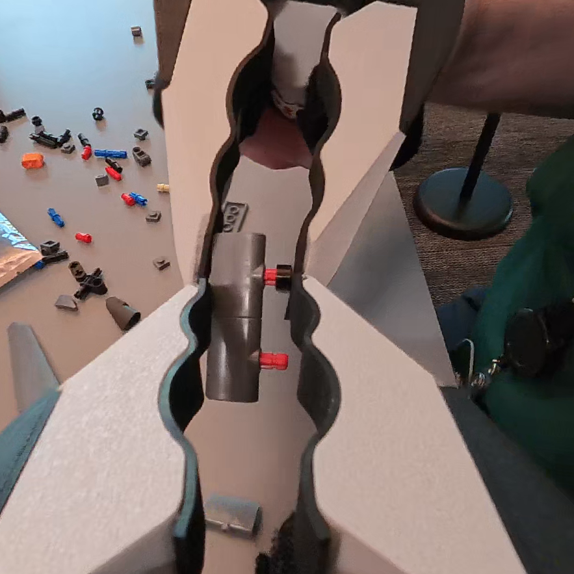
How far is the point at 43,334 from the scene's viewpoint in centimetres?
29.6

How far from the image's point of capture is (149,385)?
9.1cm

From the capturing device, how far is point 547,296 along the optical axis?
0.26 meters

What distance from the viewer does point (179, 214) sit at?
6.18 inches

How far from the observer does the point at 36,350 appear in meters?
0.28

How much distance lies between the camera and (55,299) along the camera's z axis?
312 mm
